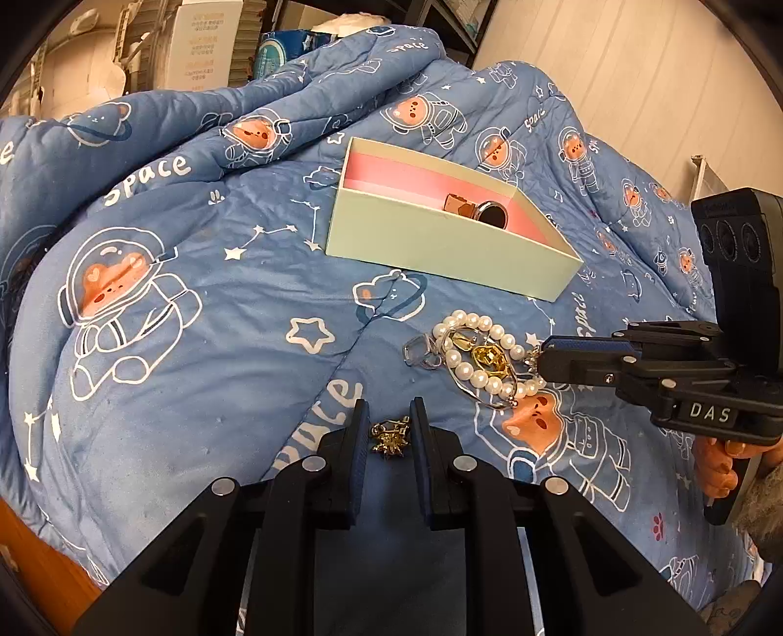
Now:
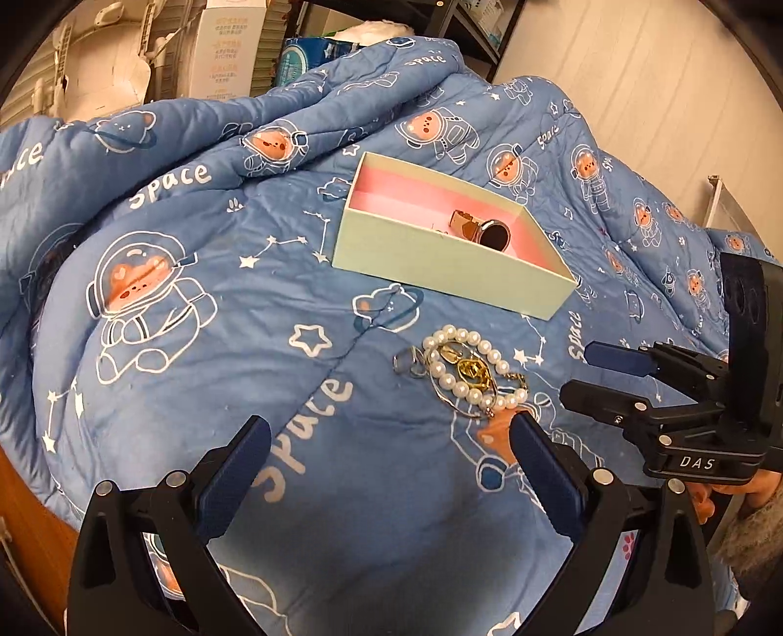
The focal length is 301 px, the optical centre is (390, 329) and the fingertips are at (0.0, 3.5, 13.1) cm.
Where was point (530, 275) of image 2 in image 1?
[534, 254]
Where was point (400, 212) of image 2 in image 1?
[394, 194]
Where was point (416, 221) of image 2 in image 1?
[415, 201]
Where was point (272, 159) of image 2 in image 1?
[254, 149]
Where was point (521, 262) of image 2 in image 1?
[526, 240]
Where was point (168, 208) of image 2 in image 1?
[145, 202]
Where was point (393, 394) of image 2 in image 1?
[408, 390]
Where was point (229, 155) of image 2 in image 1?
[209, 145]
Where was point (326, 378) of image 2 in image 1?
[332, 377]
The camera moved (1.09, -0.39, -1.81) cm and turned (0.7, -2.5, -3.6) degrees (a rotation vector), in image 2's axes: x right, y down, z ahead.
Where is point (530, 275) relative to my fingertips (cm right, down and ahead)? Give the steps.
In image 1: (534, 254)
Lens distortion: too large to triangulate
Depth ≈ 21.1 cm
Right of the camera ≈ 10.7 cm
Down from the camera ≈ -4.2 cm
Offset = (right, down, depth) − fingertips = (10.7, -4.2, 21.1) − (0.0, 3.5, 13.1) = (10.7, -7.7, 8.0) cm
Is that point where the fingertips would close? no
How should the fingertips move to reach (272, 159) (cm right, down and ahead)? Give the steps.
In image 1: (254, 149)
Lens distortion: too large to triangulate
Depth ≈ 24.7 cm
Right of the camera ≈ -11.8 cm
Down from the camera ≈ -16.9 cm
Offset = (right, down, depth) − fingertips = (-11.8, -16.9, 24.7) − (0.0, 3.5, 13.1) = (-11.8, -20.4, 11.6) cm
Is that point where the fingertips would close? no
